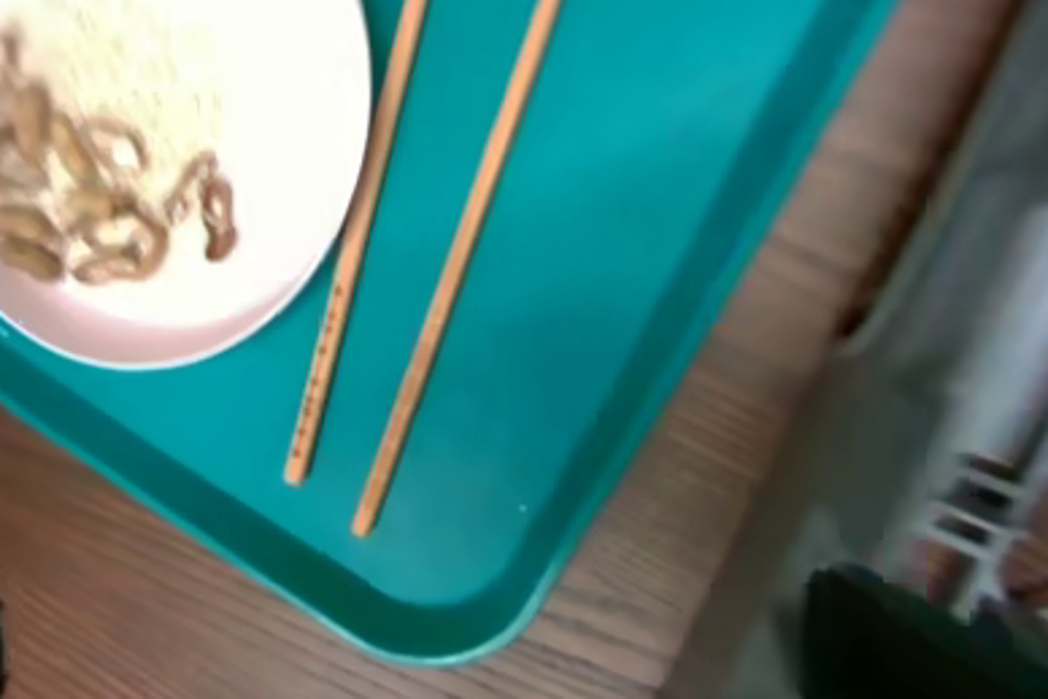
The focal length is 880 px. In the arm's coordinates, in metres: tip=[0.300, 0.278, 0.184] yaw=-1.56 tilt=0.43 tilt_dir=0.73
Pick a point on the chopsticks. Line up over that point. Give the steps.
Chopsticks: at (395, 95)
Where the gripper would land: (579, 337)
Error right in the picture ≈ -0.060 m
Error up in the picture ≈ 0.076 m
Picture right, in the arm's axes = (cos(yaw), sin(yaw)) = (cos(-1.56), sin(-1.56)) = (0.011, -1.000)
Picture up, in the arm's axes = (-sin(yaw), cos(yaw)) = (1.000, 0.011)
Move = error right * picture right + error up * picture up = -0.060 * (0.011, -1.000) + 0.076 * (1.000, 0.011) = (0.075, 0.061) m
Goal = tip + move = (0.300, 0.278) + (0.075, 0.061) = (0.375, 0.339) m
Length of the move = sqrt(0.075^2 + 0.061^2) = 0.097 m
Lined up to begin with (within 0.02 m)? 0.097 >= 0.02, so no
